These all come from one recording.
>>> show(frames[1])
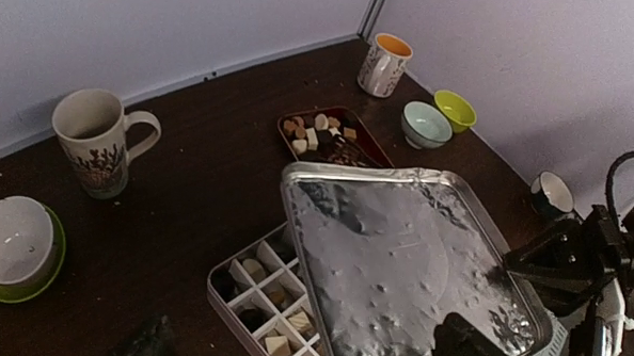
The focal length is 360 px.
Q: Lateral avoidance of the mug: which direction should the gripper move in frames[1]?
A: right
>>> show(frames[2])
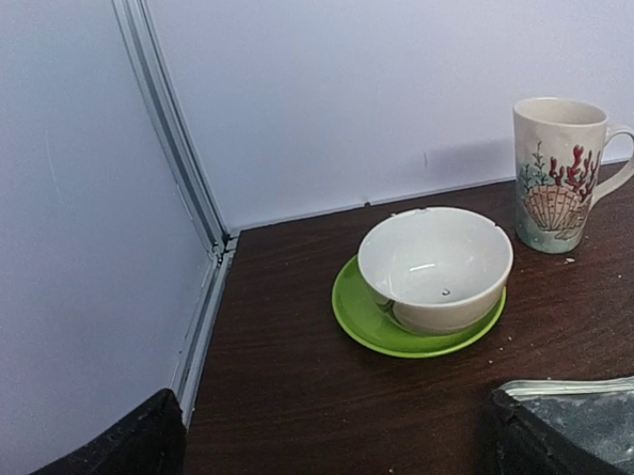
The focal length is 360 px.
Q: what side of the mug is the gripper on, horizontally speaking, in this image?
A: left
